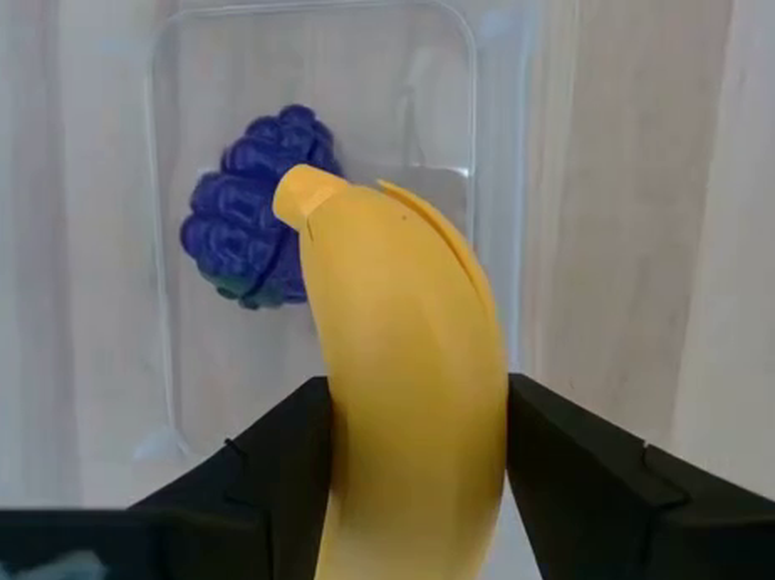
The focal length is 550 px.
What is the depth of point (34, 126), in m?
0.206
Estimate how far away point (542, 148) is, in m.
0.187
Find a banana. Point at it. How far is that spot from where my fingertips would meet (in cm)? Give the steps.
Where the fingertips would meet: pixel (416, 397), depth ~ 10.9 cm
Banana: pixel (396, 282), depth ~ 8.6 cm
Forward = object depth - fingertip depth = 8.6 - 10.9 = -2.3 cm
Right of the fingertips ~ -0.5 cm
Down from the fingertips ~ -2.2 cm
Distance = sqrt(forward**2 + right**2 + down**2) = sqrt((-2.3)**2 + (-0.5)**2 + (-2.2)**2) = 3.2 cm
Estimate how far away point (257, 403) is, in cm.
21.5
